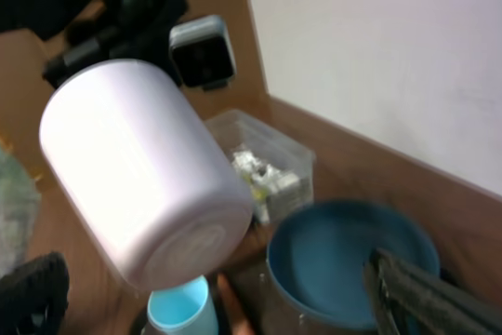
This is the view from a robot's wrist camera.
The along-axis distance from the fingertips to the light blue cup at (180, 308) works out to 0.204 meters.
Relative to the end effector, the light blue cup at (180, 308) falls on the left.
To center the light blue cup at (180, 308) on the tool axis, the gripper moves 0.039 meters to the left and 0.256 meters down.
